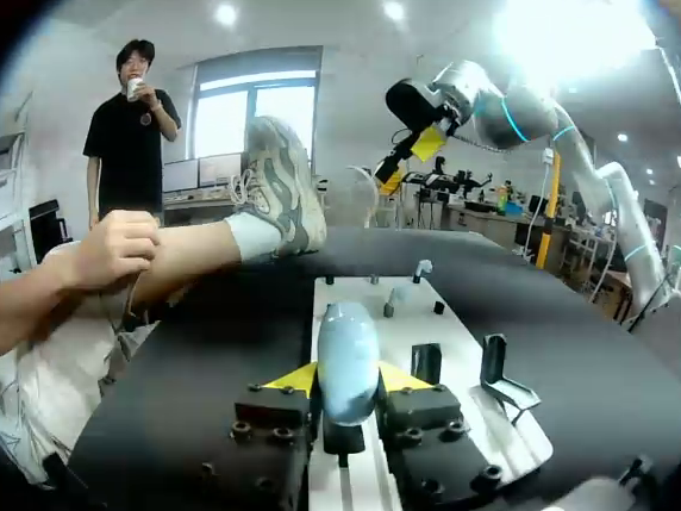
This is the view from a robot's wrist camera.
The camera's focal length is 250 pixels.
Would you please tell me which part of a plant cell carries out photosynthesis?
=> The chloroplast
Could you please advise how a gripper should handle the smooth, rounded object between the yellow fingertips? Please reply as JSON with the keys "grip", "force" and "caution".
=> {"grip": "hold it evenly from both sides", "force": "gentle but firm", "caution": "its smooth, curved surface may slip, so move it slowly"}
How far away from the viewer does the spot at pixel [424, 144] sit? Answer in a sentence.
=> It's roughly 0.255 m from the lens.
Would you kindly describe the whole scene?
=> This is a bright indoor workspace with a dark tabletop, where a gripper with yellow fingertips is at a smooth, rounded pale blue object above a white panel. Someone's leg, in a sneaker and a white sock, rests on the table, and a person in dark clothes stands behind it with a drink. A robot arm is on the right, with desks and monitors further back.
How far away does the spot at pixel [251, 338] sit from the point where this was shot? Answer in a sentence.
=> It's about 0.220 m away.
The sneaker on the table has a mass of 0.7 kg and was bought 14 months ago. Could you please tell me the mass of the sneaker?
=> 0.7 kg
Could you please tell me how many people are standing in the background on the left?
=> There is one person standing there.
